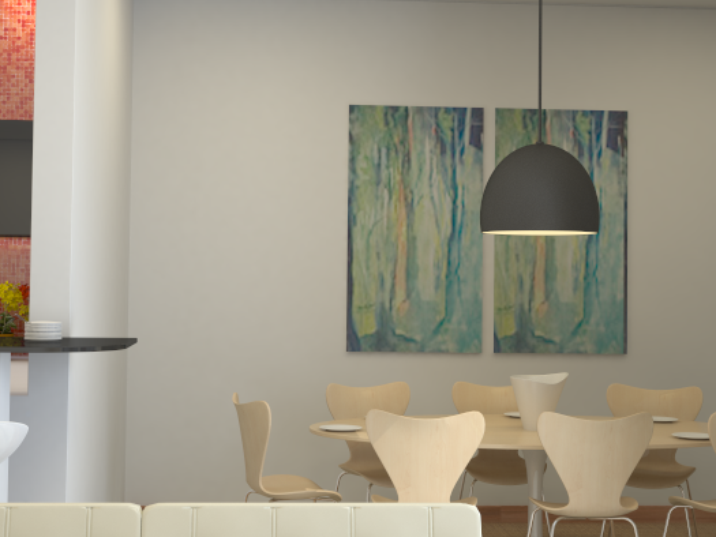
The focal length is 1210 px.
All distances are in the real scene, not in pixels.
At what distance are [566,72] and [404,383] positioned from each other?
7.41 ft

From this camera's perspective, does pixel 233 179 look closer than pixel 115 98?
No

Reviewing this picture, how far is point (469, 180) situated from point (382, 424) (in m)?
2.58

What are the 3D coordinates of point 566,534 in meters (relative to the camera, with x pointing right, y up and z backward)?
(1.21, -1.55, -7.09)

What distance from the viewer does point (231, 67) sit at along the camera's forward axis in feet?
23.9

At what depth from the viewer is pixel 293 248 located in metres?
7.32

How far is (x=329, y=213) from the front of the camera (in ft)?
24.1

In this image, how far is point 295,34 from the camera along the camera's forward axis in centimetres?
734

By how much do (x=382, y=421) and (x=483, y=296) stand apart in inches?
93.4

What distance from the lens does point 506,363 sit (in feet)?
24.4

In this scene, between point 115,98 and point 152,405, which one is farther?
point 152,405

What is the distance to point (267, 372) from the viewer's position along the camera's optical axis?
23.9 feet

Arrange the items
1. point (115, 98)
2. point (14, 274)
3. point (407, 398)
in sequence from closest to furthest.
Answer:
point (115, 98) → point (407, 398) → point (14, 274)

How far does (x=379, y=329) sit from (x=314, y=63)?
1670 millimetres

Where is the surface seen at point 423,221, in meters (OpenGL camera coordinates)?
(0.40, 0.29, -7.38)

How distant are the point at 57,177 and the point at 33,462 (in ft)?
3.69

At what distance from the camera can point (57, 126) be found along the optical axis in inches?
187

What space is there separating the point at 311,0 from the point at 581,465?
349cm

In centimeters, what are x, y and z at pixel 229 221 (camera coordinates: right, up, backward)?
(-78, 29, -729)

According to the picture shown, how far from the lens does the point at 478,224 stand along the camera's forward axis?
7412mm

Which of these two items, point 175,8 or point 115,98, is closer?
point 115,98

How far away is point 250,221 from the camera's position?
7297 mm

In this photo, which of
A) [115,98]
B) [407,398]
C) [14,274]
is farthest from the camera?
[14,274]
